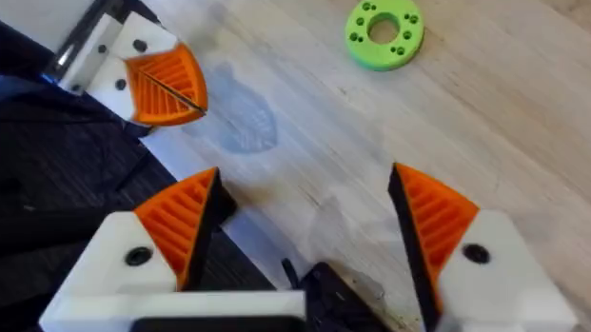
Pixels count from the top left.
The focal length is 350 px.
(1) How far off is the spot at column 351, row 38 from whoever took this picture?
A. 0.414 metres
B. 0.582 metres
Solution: A
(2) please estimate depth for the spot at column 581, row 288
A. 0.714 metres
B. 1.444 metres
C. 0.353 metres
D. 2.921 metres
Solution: C
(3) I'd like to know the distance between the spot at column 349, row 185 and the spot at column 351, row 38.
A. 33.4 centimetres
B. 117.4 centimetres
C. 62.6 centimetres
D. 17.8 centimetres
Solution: D
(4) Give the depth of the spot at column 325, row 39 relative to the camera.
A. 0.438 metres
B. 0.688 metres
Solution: A
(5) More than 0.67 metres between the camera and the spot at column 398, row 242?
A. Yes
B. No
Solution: B
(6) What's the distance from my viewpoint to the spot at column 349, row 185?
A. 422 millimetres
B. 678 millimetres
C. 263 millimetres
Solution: A
